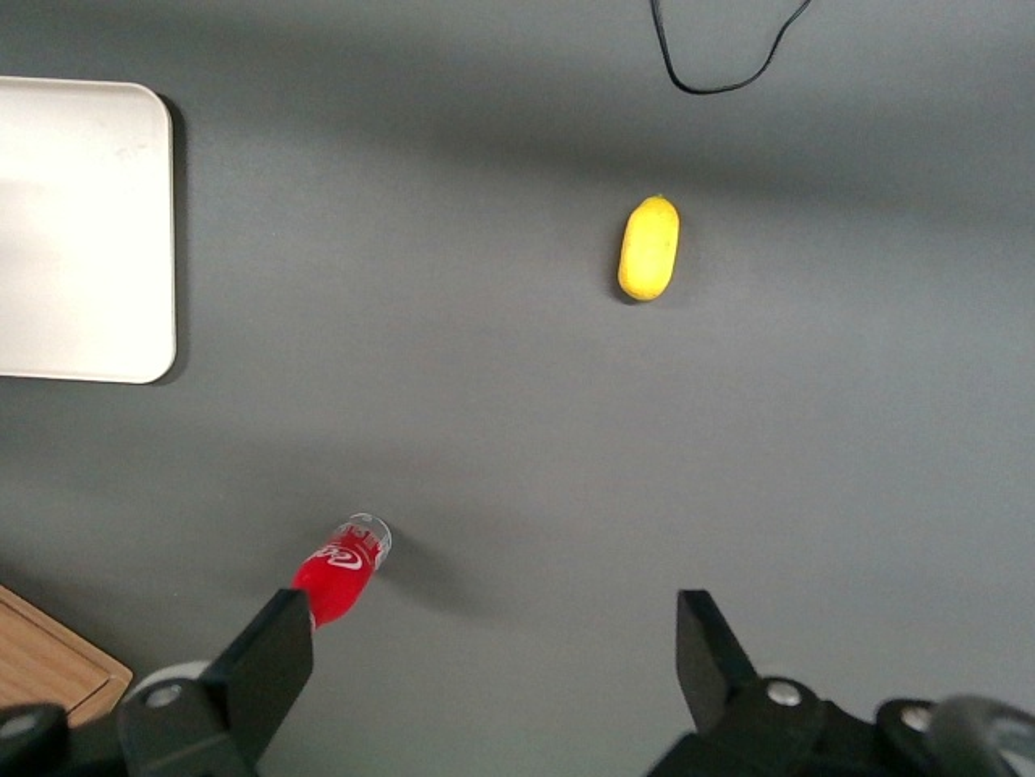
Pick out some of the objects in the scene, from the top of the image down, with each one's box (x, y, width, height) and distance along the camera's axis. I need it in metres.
- yellow mango: [618, 196, 61, 105]; 0.511 m
- red coca-cola bottle: [293, 513, 98, 117]; 0.514 m

